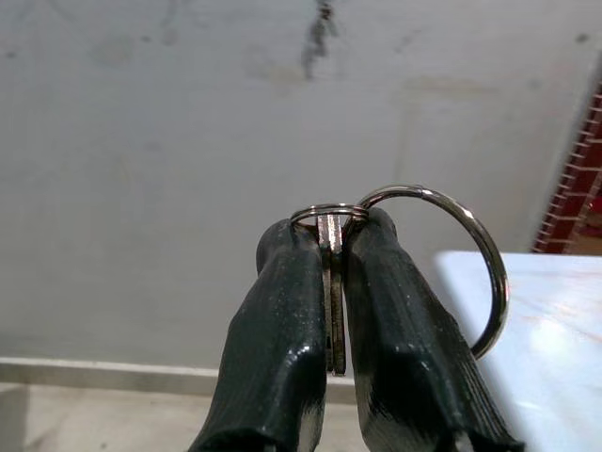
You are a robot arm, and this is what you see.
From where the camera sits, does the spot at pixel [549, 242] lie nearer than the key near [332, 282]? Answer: No.
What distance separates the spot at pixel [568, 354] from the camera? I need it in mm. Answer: Approximately 246 millimetres.
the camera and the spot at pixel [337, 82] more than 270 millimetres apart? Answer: Yes.
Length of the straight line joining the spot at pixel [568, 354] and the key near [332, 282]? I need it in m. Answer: Approximately 0.242 metres.
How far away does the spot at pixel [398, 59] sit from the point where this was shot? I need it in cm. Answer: Approximately 63.6 centimetres.
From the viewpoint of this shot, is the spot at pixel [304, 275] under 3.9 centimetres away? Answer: No.
